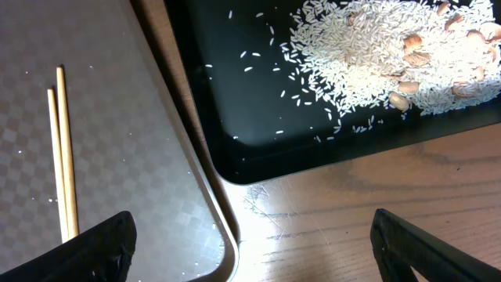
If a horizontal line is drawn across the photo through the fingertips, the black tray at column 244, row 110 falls above it.
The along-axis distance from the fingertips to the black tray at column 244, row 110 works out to 15.3 cm.
